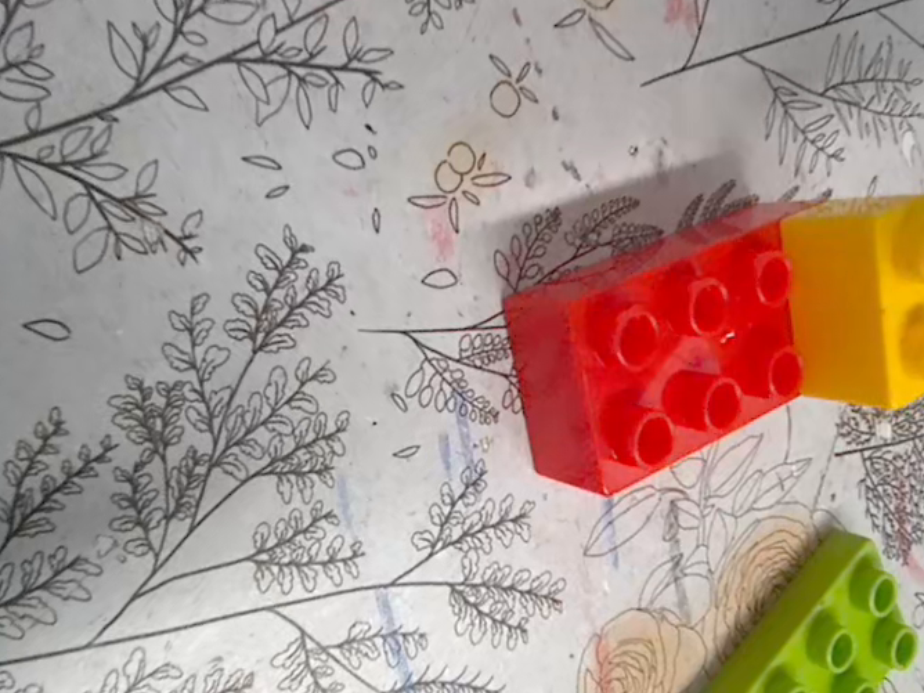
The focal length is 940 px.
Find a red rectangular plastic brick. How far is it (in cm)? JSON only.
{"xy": [659, 353], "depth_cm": 15.4}
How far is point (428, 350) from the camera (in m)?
0.15
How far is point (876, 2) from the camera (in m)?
0.20
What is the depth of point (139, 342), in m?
0.13
